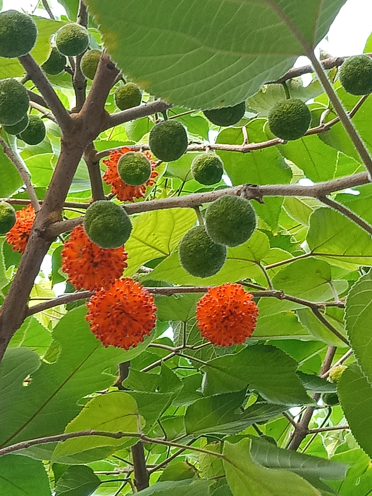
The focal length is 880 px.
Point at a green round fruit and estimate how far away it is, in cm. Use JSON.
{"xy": [201, 253], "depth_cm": 38.1}
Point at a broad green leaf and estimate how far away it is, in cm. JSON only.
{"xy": [257, 375], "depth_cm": 45.6}
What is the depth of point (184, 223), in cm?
44.8
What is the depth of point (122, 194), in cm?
46.2
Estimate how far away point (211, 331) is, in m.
0.455
